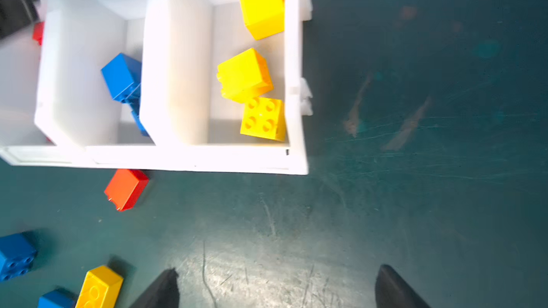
Question: Rotate this image 180 degrees: would the yellow lego at pixel (103,282) then appear higher than the small yellow brick at pixel (244,79)?
a: yes b: no
Answer: a

Question: If one sentence says the yellow lego at pixel (103,282) is not left of centre and another says the yellow lego at pixel (103,282) is not right of centre, which sentence is correct, the first or the second?
a: the second b: the first
Answer: a

Question: Viewing this photo on a small screen that starts at the top and scrolls down, which of the small yellow brick at pixel (244,79) or the yellow lego at pixel (103,282) comes into view first?
a: the small yellow brick b: the yellow lego
Answer: a

Question: A person faces the camera. To push the yellow lego at pixel (103,282) toward the small yellow brick at pixel (244,79), which way should they slide it, their left or right?
a: left b: right
Answer: a

